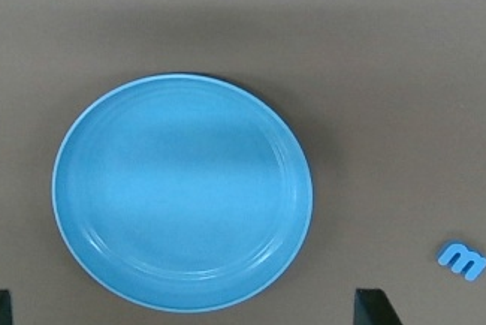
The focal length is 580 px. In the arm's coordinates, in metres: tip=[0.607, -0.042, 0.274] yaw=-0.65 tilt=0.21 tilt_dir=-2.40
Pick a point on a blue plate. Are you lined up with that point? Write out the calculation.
Blue plate: pixel (184, 189)
Spot straight below the gripper: (221, 56)
Error right in the picture ≈ -0.029 m
Error up in the picture ≈ -0.105 m
Picture right, in the arm's axes = (cos(yaw), sin(yaw)) = (cos(-0.65), sin(-0.65)) = (0.796, -0.605)
Picture up, in the arm's axes = (-sin(yaw), cos(yaw)) = (0.605, 0.796)
Move = error right × picture right + error up × picture up = -0.029 × (0.796, -0.605) + (-0.105) × (0.605, 0.796) = (-0.087, -0.066) m
Target = tip + move = (0.607, -0.042) + (-0.087, -0.066) = (0.520, -0.108) m
Length of the move = √((-0.087)² + (-0.066)²) = 0.109 m
Lined up (within 0.02 m)? 0.109 ≥ 0.02, so no
